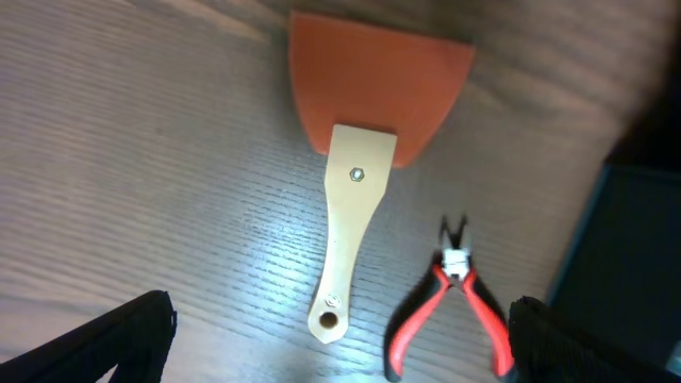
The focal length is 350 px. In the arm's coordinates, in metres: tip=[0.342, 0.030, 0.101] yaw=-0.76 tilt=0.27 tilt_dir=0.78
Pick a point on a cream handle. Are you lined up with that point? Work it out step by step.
Cream handle: pixel (363, 148)
Spot straight below the gripper: (340, 223)
Error right in the picture ≈ 0.011 m
Error up in the picture ≈ 0.041 m
Picture right, in the arm's axes = (cos(yaw), sin(yaw)) = (cos(-0.76), sin(-0.76)) = (0.725, -0.689)
Picture up, in the arm's axes = (-sin(yaw), cos(yaw)) = (0.689, 0.725)
Move = error right × picture right + error up × picture up = 0.011 × (0.725, -0.689) + 0.041 × (0.689, 0.725) = (0.036, 0.022) m
New position = tip + move = (0.342, 0.030) + (0.036, 0.022) = (0.378, 0.052) m
Length of the move = √(0.036² + 0.022²) = 0.042 m
Lined up (within 0.02 m)? 0.042 ≥ 0.02, so no
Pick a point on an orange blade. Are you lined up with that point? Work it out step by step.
Orange blade: pixel (379, 78)
Spot straight below the gripper: (340, 223)
Error right in the picture ≈ 0.019 m
Error up in the picture ≈ 0.077 m
Picture right, in the arm's axes = (cos(yaw), sin(yaw)) = (cos(-0.76), sin(-0.76)) = (0.725, -0.689)
Picture up, in the arm's axes = (-sin(yaw), cos(yaw)) = (0.689, 0.725)
Move = error right × picture right + error up × picture up = 0.019 × (0.725, -0.689) + 0.077 × (0.689, 0.725) = (0.067, 0.043) m
New position = tip + move = (0.342, 0.030) + (0.067, 0.043) = (0.409, 0.073) m
Length of the move = √(0.067² + 0.043²) = 0.080 m
Lined up (within 0.02 m)? 0.080 ≥ 0.02, so no
